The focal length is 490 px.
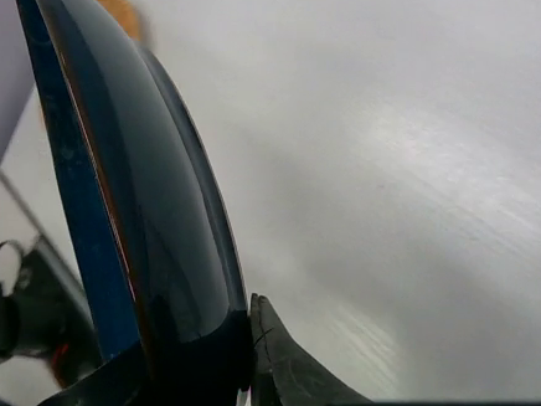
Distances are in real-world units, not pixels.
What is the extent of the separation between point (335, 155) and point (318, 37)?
99 mm

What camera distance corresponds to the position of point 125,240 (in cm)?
8.1

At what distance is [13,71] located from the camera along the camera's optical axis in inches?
25.18

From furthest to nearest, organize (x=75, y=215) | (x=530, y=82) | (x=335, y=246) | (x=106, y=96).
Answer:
(x=335, y=246)
(x=530, y=82)
(x=75, y=215)
(x=106, y=96)

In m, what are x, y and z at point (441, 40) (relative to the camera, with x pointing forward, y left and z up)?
(0.344, -0.114, 0.108)

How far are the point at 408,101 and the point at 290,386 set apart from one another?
30.2 cm

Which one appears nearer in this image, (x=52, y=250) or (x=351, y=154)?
(x=351, y=154)

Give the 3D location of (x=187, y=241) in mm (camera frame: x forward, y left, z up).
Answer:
(93, 16, -7)

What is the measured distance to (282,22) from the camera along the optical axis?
1.389ft

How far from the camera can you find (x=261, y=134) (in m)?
0.42

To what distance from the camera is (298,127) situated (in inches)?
15.67

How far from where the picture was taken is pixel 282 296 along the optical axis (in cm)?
38.2

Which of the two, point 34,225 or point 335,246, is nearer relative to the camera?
point 335,246

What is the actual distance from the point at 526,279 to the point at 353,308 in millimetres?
111

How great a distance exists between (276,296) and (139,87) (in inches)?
12.03

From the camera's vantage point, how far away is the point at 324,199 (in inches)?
14.77

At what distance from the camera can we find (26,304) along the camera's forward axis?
0.48m

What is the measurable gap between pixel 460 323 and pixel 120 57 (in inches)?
10.93

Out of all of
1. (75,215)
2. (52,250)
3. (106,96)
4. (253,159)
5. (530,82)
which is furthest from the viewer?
(52,250)

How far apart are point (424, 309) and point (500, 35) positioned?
0.589ft

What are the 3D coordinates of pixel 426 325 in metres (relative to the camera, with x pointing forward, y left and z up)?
(0.319, -0.101, -0.080)

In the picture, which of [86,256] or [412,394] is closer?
[86,256]

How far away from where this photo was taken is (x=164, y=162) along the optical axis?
0.305 feet
